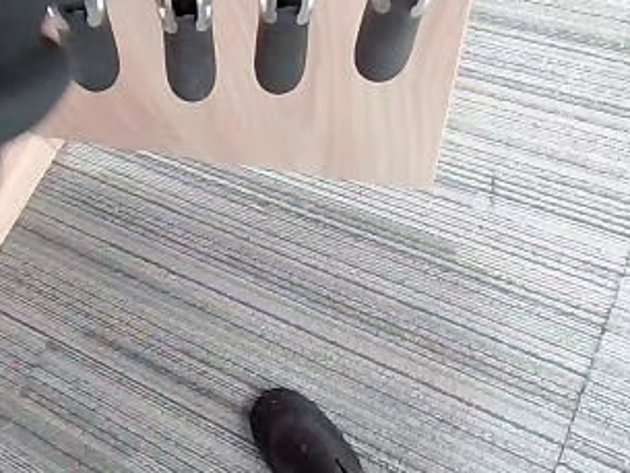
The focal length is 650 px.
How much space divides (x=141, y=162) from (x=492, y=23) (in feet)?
1.259

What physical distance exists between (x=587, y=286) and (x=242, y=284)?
29.6cm

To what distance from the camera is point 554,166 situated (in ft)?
2.246

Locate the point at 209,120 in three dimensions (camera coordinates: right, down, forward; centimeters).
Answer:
(-9.8, -10.9, 61.3)

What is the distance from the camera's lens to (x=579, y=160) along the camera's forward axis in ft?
2.254

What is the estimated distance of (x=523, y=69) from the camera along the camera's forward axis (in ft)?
2.371

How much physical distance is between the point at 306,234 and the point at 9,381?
33.2 centimetres

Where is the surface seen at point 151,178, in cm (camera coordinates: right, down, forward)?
(-17.2, -6.3, 68.6)

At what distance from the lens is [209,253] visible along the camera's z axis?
65.3cm

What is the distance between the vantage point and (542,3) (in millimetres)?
749

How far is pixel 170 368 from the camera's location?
1.999ft

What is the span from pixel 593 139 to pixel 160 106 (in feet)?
1.318

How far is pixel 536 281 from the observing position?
0.646m

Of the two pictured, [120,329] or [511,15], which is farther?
[511,15]

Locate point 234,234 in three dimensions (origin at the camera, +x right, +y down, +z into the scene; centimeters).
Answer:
(-8.0, -0.2, 66.0)

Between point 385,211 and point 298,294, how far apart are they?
0.381 feet

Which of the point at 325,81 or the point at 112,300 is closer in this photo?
the point at 325,81

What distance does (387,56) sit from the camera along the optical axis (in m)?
0.189

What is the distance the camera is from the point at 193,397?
60.1cm

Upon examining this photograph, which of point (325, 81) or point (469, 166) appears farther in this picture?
point (469, 166)

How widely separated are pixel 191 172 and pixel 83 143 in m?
0.132
